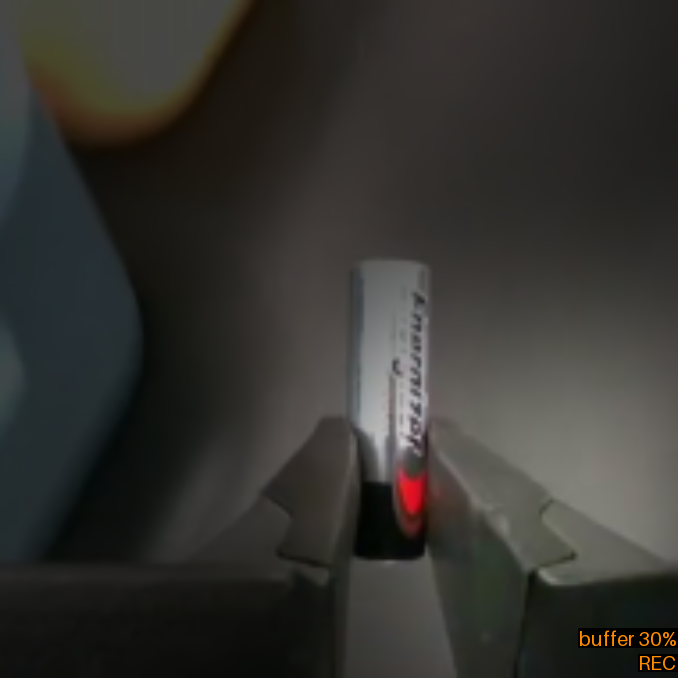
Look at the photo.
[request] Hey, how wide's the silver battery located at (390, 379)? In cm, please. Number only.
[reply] 1.3
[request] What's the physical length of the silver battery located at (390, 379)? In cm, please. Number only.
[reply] 4.9
